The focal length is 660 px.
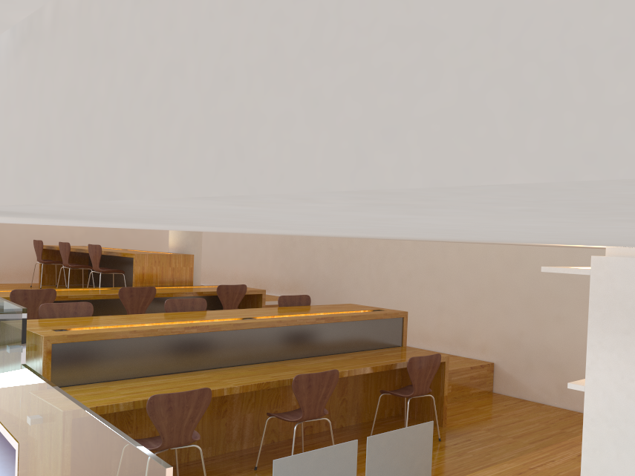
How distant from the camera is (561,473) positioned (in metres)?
3.46

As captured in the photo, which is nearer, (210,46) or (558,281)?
(210,46)

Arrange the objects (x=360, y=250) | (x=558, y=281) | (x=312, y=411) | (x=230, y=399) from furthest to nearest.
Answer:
(x=360, y=250)
(x=558, y=281)
(x=230, y=399)
(x=312, y=411)

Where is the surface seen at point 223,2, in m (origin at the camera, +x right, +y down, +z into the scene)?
(-0.03, -0.07, 0.21)

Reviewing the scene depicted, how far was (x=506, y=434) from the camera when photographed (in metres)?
5.32

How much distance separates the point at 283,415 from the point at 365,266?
4.20m

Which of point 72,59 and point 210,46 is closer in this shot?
point 210,46

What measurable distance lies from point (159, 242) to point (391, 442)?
30.8ft

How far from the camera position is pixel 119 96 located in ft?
0.88

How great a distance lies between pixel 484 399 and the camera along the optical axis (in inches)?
257

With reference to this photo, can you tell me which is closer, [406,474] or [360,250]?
[406,474]

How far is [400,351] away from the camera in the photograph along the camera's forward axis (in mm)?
5609

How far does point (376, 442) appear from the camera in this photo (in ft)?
9.61

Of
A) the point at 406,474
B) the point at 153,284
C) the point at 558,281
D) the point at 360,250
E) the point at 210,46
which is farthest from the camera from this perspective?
the point at 360,250

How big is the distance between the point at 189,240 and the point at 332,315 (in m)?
3.67

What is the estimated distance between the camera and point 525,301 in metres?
6.60

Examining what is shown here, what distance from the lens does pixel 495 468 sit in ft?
11.5

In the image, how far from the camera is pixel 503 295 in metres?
6.80

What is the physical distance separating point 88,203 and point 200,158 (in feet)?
0.38

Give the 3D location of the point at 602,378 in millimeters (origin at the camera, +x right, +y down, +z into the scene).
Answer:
(786, 387, 1780)

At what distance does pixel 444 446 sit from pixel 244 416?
5.03ft

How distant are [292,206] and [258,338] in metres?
4.69

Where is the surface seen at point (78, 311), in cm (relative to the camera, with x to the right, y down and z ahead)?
(-176, 54, 489)
